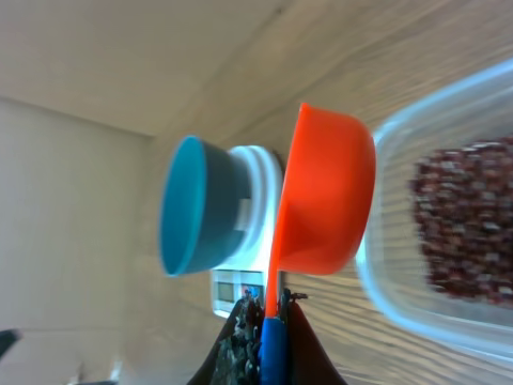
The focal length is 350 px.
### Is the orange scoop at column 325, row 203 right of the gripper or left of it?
right

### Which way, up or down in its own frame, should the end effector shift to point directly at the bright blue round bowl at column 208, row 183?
down

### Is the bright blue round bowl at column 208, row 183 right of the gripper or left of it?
left

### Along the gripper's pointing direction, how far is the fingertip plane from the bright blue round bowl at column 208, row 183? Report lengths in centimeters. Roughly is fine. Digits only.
25

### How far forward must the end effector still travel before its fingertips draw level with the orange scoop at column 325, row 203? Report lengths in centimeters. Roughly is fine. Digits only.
3

